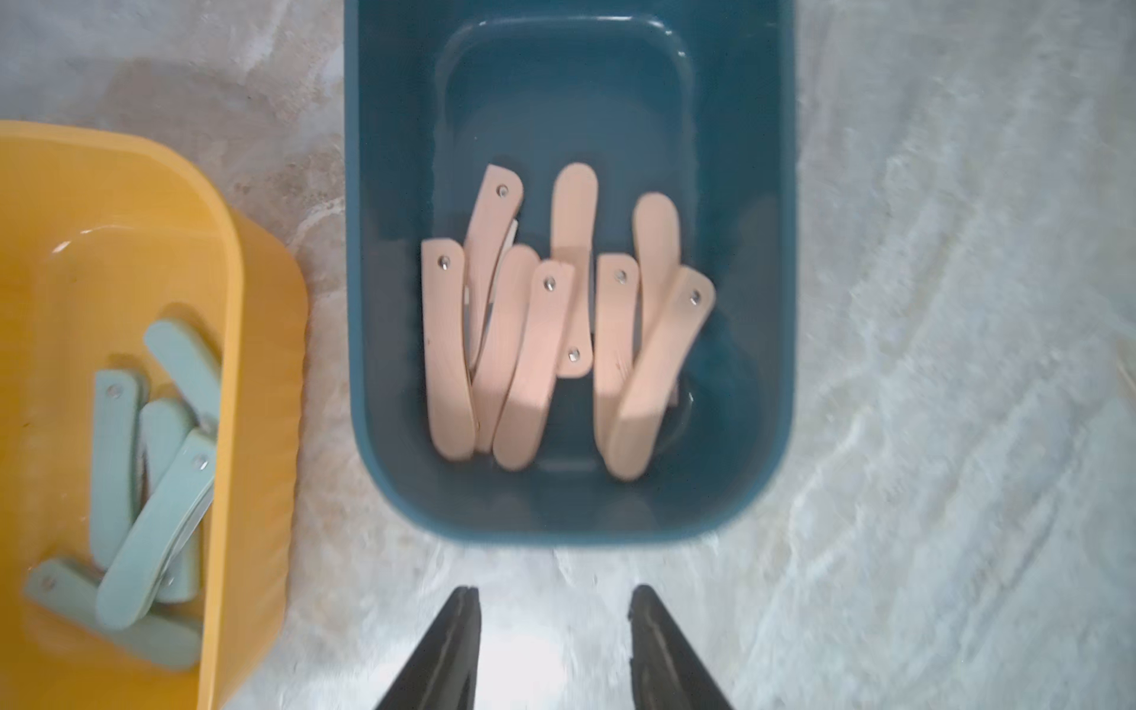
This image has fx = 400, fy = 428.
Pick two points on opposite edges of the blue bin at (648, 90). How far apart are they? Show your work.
Real size ≈ 16.6 cm
Edge pixels: (348, 272), (795, 270)
Size in pixels = √((795 − 348)² + (272 − 270)²) = 447 px
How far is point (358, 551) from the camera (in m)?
0.22
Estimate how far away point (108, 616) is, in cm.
19.6
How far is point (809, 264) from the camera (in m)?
0.21
